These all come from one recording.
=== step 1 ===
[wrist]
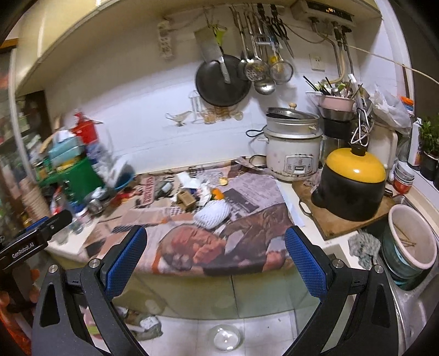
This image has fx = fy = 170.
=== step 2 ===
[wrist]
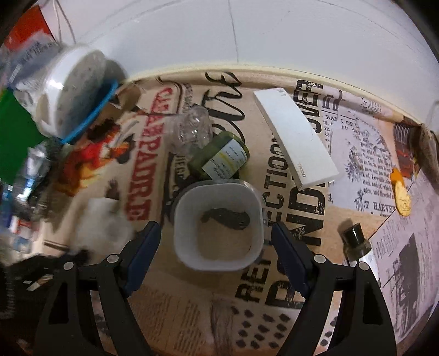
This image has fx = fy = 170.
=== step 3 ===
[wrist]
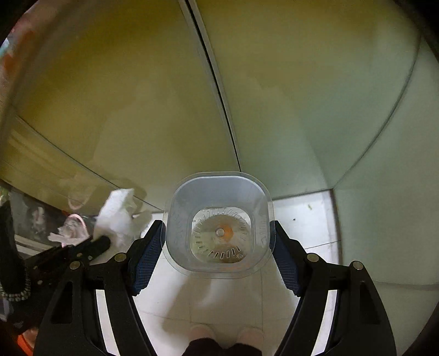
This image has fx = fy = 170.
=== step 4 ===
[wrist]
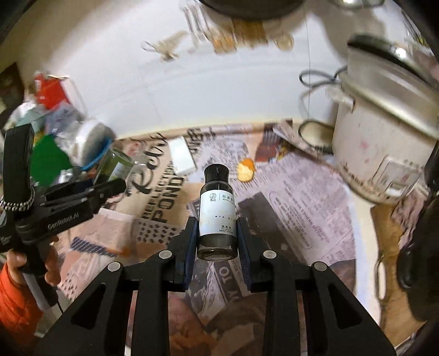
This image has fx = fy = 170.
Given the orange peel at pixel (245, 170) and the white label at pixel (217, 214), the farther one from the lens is the orange peel.
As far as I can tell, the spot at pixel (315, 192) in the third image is 599 mm from the camera.
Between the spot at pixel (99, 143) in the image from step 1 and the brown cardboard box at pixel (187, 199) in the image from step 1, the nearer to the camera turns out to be the brown cardboard box at pixel (187, 199) in the image from step 1.
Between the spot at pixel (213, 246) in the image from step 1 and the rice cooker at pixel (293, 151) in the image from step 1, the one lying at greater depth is the rice cooker at pixel (293, 151) in the image from step 1.
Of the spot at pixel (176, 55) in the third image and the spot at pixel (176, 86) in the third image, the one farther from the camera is the spot at pixel (176, 86) in the third image.
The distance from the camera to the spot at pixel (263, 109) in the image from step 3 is 199 mm.
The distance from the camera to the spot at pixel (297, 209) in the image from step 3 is 597 mm.
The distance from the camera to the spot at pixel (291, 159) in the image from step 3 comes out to 320 mm.
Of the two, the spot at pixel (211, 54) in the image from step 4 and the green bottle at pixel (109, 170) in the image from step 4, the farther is the spot at pixel (211, 54) in the image from step 4.
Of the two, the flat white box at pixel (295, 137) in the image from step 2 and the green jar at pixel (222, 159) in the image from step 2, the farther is the flat white box.
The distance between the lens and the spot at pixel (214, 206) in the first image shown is 510 mm.
